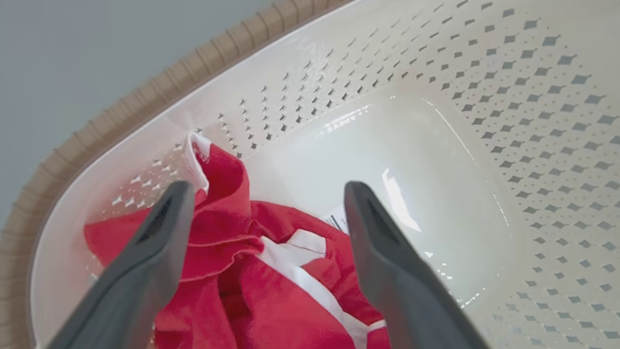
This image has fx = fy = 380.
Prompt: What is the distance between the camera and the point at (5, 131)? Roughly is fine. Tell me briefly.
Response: The distance between the lens and the point at (5, 131) is 203 millimeters.

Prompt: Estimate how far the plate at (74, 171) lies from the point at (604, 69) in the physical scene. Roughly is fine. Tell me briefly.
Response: I can't spot any plate.

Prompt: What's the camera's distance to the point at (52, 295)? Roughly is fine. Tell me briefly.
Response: The distance from the camera to the point at (52, 295) is 112 millimeters.

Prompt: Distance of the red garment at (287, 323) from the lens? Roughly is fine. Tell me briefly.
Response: Looking through the camera, the red garment at (287, 323) is about 175 millimeters away.

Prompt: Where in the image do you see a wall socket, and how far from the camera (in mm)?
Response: There isn't a wall socket in this view.

